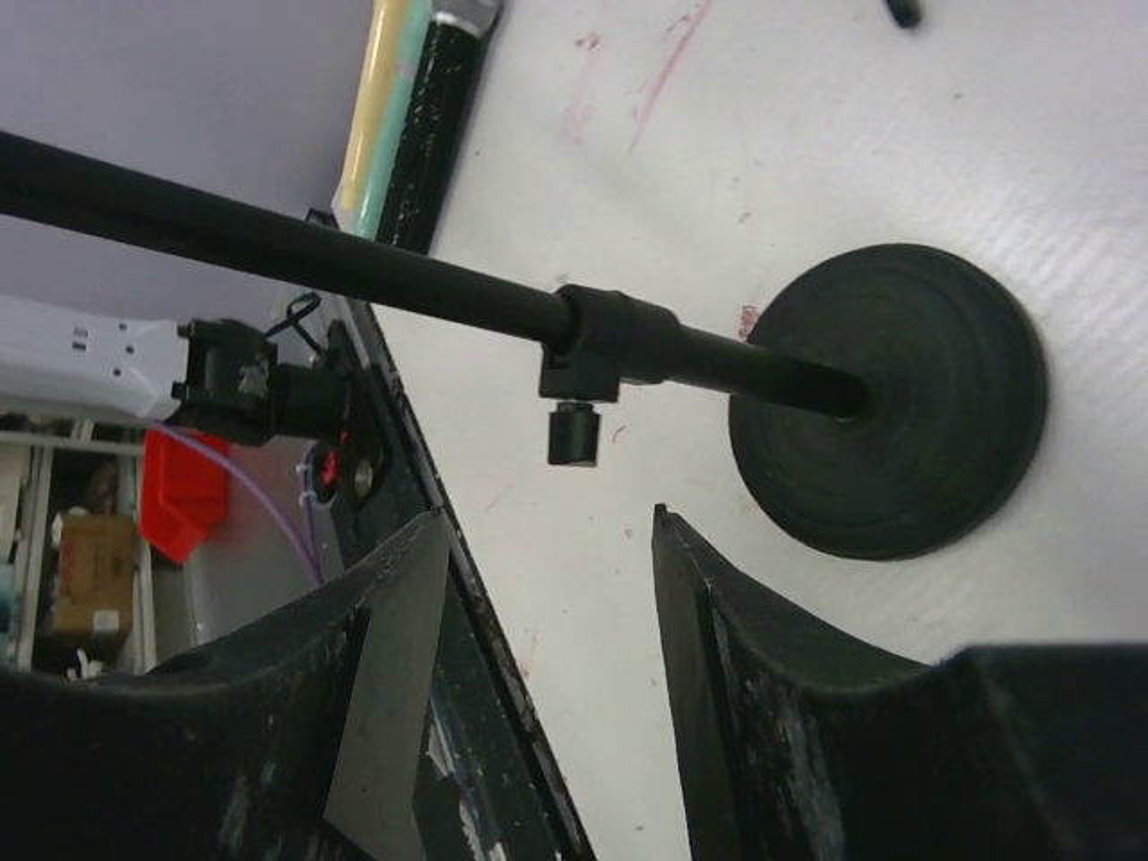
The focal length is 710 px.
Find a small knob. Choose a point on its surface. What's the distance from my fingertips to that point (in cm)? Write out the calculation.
Where the fingertips would meet: at (550, 527), depth ~ 14.9 cm
Small knob: at (574, 434), depth ~ 16.8 cm
Ahead = object depth - fingertip depth = 16.8 - 14.9 = 1.9 cm
Right of the fingertips ~ 0.5 cm
Down from the fingertips ~ -2.0 cm
Distance = sqrt(ahead**2 + right**2 + down**2) = sqrt(1.9**2 + 0.5**2 + (-2.0)**2) = 2.8 cm
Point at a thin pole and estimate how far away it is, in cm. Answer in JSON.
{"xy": [359, 269], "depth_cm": 13.6}
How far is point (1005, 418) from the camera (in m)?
0.22
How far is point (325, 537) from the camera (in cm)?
63.8
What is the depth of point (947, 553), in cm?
23.6
